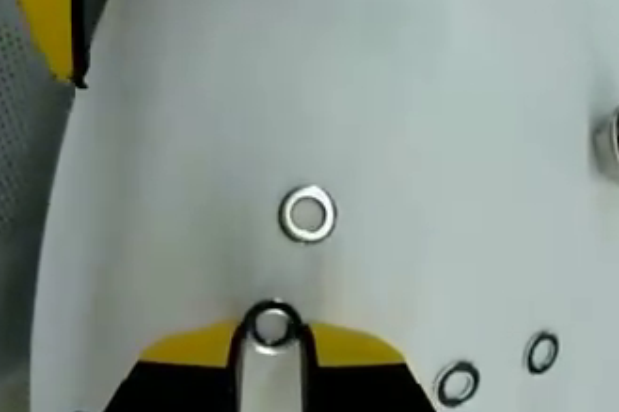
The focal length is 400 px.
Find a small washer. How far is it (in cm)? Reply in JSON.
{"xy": [309, 194], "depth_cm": 13.3}
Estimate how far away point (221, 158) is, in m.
0.137
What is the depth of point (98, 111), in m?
0.143
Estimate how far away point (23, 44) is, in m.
0.125
